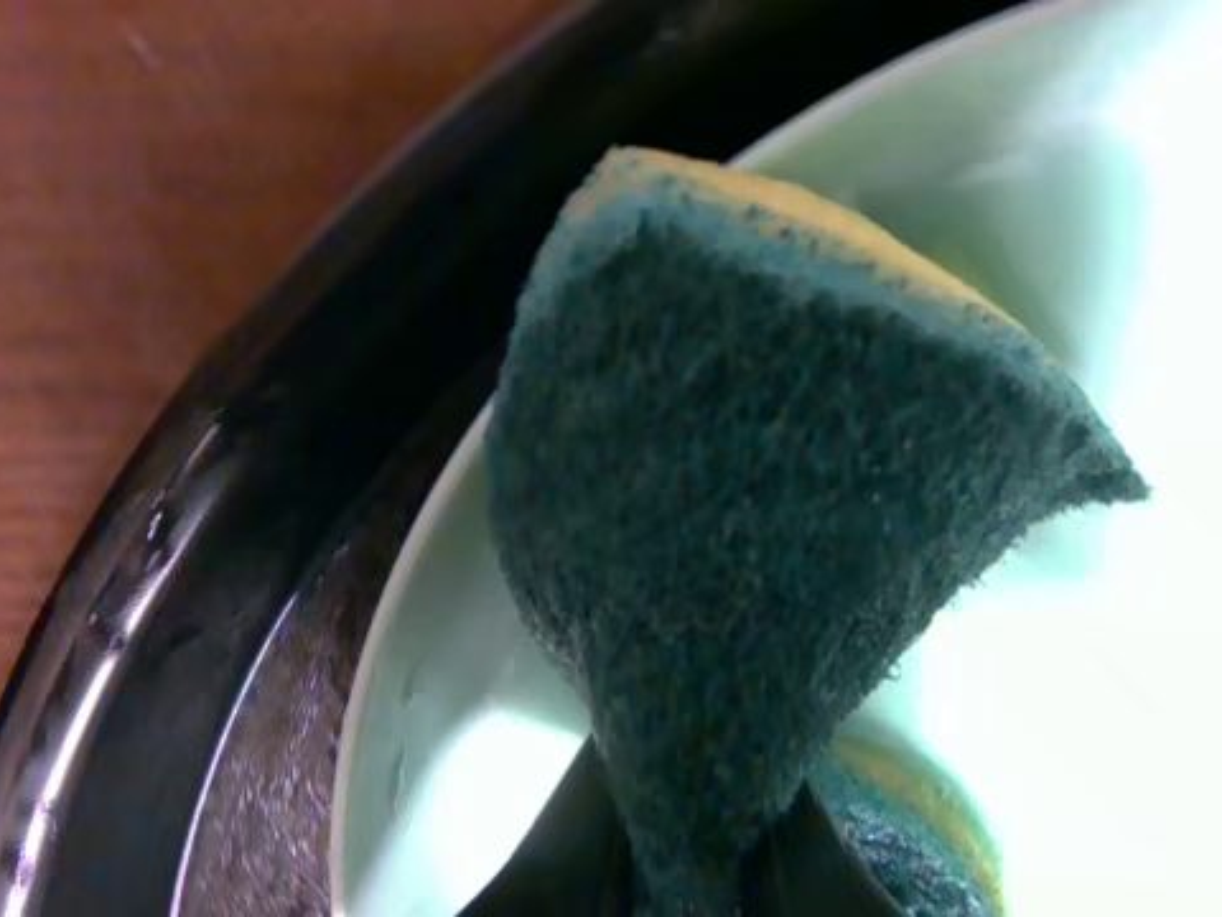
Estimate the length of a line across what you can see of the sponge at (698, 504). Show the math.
Physical size ~ 5.1 cm
Endpoints: (551, 652), (935, 266)
Apparent size = sqrt((935 - 551)**2 + (652 - 266)**2) = 544 px
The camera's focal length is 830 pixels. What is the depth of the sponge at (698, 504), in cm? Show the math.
Depth = focal length * physical size / apparent size = 830 * 5.1 / 544 = 7.8 cm
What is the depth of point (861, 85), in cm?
7.6
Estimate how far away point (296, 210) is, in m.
0.085
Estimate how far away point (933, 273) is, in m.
0.078
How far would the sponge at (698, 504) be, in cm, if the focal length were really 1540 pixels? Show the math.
Depth = focal length * physical size / apparent size = 1540 * 5.1 / 544 = 14.4 cm
